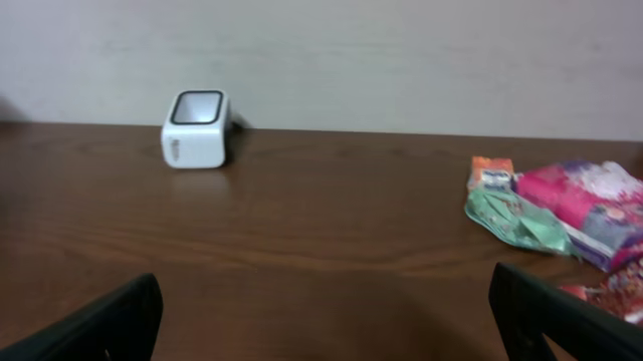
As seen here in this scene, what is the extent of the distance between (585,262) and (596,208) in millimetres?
58

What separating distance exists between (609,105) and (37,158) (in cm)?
96.7

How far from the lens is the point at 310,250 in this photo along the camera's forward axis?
1.140 ft

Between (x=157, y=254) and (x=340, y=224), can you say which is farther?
(x=340, y=224)

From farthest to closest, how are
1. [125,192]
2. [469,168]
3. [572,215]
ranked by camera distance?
1. [469,168]
2. [125,192]
3. [572,215]

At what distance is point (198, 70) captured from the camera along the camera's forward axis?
1.907ft

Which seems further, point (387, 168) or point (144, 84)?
point (144, 84)

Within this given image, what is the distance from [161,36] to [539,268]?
63.9 centimetres

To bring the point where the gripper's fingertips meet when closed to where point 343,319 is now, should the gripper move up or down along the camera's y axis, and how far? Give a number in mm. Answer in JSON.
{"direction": "down", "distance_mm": 85}

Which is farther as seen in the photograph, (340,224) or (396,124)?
(396,124)

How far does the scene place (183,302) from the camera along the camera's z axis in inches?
11.41

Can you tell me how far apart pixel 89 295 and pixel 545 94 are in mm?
706

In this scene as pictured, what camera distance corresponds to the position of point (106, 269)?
1.054 ft

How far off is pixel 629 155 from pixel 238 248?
2.126ft

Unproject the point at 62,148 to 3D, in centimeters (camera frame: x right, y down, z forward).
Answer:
(-43.7, -5.2, 55.2)

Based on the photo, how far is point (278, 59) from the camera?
56.3 cm

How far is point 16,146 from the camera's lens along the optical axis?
555 millimetres

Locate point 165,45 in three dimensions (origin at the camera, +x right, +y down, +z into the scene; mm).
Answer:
(-266, -232, 563)

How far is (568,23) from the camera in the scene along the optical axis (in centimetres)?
50.6

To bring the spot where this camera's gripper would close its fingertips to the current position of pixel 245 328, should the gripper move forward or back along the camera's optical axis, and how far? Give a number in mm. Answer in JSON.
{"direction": "forward", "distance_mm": 174}

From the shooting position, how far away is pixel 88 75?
23.59 inches

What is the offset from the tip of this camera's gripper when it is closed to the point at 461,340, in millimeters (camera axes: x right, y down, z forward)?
(116, 96, 166)

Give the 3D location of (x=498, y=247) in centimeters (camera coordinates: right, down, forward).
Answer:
(19.7, 7.5, 35.4)

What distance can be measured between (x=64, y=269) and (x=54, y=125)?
1.508 ft

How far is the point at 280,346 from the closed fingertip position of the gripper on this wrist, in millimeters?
191

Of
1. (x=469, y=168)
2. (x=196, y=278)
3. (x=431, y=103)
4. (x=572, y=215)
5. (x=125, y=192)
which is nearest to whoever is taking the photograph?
(x=196, y=278)

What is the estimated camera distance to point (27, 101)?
633 millimetres
